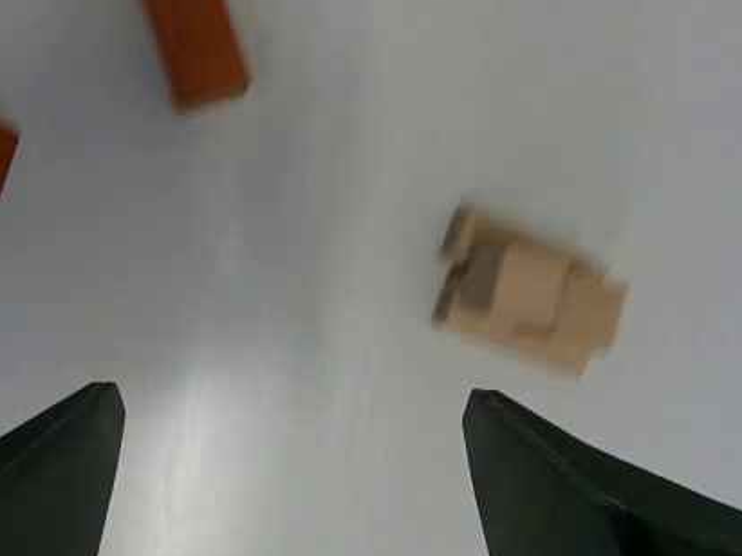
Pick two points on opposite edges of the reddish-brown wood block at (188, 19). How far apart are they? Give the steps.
Actual size ≈ 2.8 cm
Edges: (154, 30), (226, 8)
Size in the image = sqrt((226 - 154)^2 + (30 - 8)^2) = 75 px
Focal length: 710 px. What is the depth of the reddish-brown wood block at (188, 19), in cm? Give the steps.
Distance = focal length * actual size / size in the image = 710 * 2.8 / 75 = 26.5 cm
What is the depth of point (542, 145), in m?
0.325
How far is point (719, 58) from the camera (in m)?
0.337
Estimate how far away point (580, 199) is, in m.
0.331
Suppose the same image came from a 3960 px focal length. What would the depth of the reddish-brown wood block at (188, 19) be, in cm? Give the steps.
Distance = focal length * actual size / size in the image = 3960 * 2.8 / 75 = 147.8 cm
